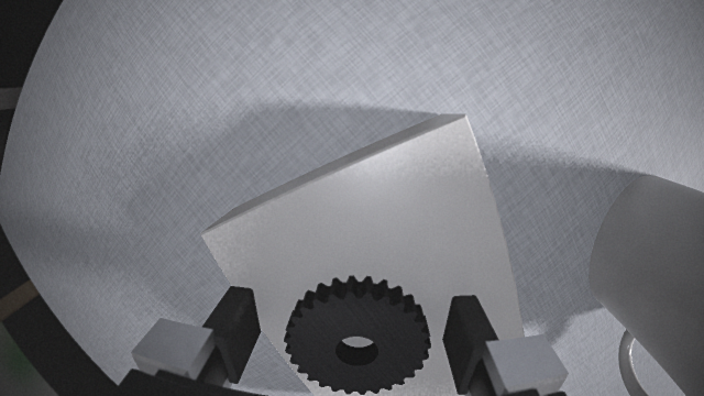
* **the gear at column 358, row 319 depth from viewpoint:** 9 cm
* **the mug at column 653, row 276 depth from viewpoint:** 8 cm
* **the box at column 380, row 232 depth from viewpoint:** 10 cm
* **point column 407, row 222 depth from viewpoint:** 10 cm
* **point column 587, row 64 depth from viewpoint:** 11 cm
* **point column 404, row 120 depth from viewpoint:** 12 cm
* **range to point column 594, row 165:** 12 cm
